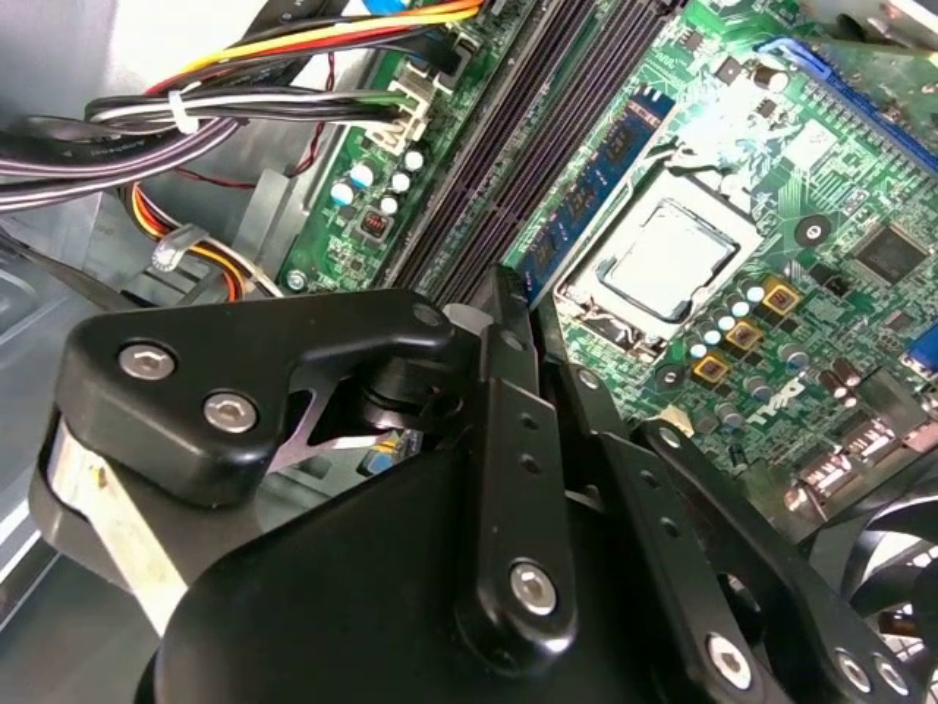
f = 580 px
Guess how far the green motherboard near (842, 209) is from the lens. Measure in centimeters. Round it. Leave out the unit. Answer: 20
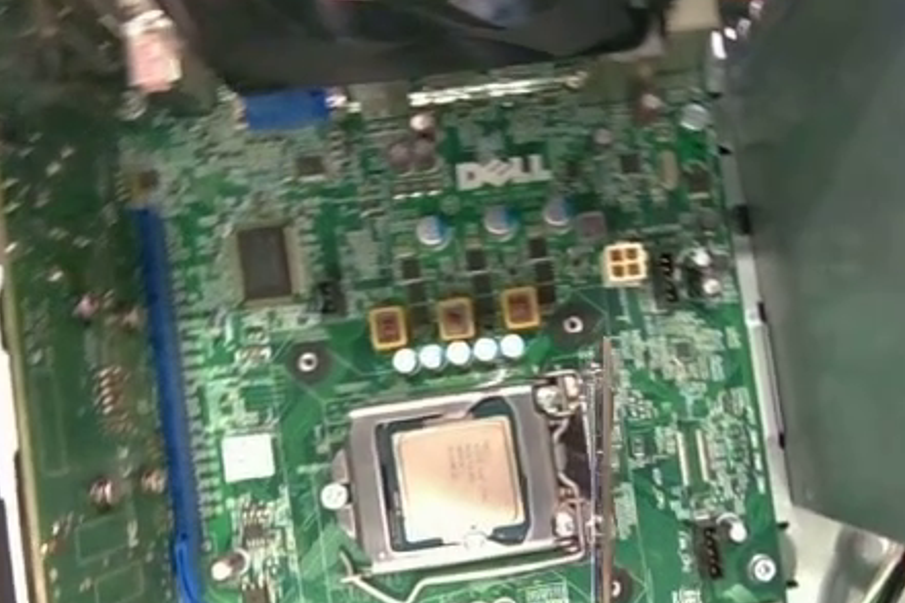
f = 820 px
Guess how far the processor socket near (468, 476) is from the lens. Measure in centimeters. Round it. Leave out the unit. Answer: 22
